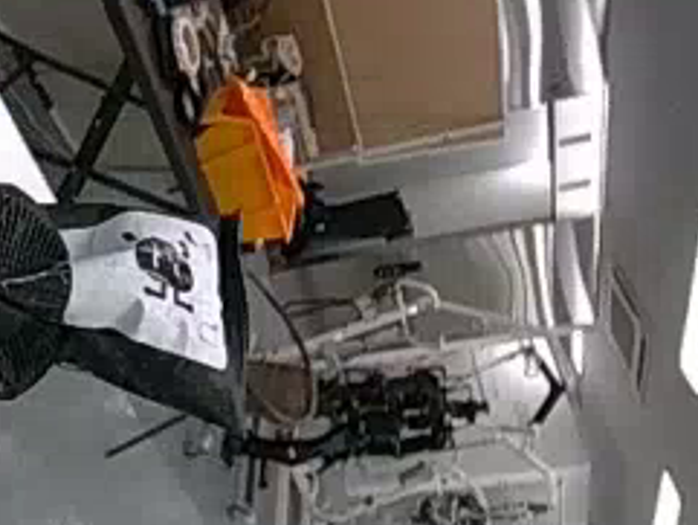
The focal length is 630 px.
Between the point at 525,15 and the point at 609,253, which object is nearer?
the point at 525,15

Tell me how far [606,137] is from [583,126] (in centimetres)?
20.7

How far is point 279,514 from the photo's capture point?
3.88 meters

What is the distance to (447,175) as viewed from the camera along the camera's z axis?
5.54 meters

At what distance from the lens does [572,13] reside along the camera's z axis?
4503mm

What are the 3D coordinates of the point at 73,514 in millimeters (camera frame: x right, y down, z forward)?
(-896, 825, 1916)

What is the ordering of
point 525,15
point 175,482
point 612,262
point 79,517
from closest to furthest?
point 79,517 → point 175,482 → point 525,15 → point 612,262

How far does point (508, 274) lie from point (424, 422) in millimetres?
2755

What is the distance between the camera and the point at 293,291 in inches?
208.73

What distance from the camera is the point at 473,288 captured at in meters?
5.60

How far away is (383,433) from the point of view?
3140 millimetres

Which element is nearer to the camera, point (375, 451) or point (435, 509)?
point (375, 451)

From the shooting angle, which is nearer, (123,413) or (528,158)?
(123,413)

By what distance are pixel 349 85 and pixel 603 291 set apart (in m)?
2.97

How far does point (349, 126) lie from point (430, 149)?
0.55 metres

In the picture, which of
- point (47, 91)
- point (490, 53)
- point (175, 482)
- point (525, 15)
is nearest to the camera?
point (47, 91)

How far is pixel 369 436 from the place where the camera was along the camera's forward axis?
3.16m

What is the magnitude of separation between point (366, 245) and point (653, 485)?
2.91 m

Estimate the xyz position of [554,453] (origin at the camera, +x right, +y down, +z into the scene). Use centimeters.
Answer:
(192.9, 183.1, 622.1)

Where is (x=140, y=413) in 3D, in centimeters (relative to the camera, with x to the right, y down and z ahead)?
(-85.9, 62.1, 247.7)

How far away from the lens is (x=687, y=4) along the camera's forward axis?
3.60 meters

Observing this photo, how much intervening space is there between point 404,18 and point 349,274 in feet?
7.80

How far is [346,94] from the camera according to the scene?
12.066 feet
